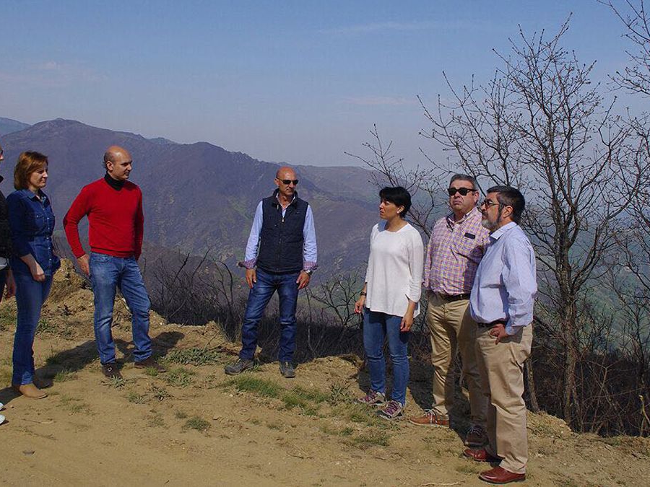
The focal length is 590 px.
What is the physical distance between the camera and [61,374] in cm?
587

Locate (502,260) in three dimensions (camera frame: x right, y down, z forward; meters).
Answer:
(1.19, 0.11, 3.91)

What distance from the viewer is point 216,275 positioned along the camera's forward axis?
45.5 ft

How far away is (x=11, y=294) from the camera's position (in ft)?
15.0

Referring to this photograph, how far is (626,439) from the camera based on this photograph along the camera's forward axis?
5.28 meters

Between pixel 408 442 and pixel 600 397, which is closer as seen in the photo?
pixel 408 442

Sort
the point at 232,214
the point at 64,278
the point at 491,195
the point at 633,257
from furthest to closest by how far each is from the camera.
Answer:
the point at 232,214 → the point at 64,278 → the point at 633,257 → the point at 491,195

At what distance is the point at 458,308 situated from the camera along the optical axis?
4.69 meters

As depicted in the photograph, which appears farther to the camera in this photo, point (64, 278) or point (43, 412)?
point (64, 278)

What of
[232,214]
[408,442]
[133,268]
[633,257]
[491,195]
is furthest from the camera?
[232,214]

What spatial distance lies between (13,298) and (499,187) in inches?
292

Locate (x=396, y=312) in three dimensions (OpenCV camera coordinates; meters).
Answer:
(0.60, 0.58, 4.94)

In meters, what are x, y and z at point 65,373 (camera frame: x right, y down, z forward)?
(-2.55, 1.28, 5.92)

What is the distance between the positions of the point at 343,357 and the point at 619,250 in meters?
3.56

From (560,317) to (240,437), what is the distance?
3.85 metres

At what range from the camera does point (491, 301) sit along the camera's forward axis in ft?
13.0

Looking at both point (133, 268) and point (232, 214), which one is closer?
point (133, 268)

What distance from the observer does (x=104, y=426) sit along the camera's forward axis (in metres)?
4.85

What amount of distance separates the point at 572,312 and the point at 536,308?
529 millimetres

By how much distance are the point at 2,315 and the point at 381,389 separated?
5.22m

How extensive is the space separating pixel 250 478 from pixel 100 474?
3.26ft

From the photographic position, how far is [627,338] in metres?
8.57

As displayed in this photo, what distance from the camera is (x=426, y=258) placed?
5078 mm
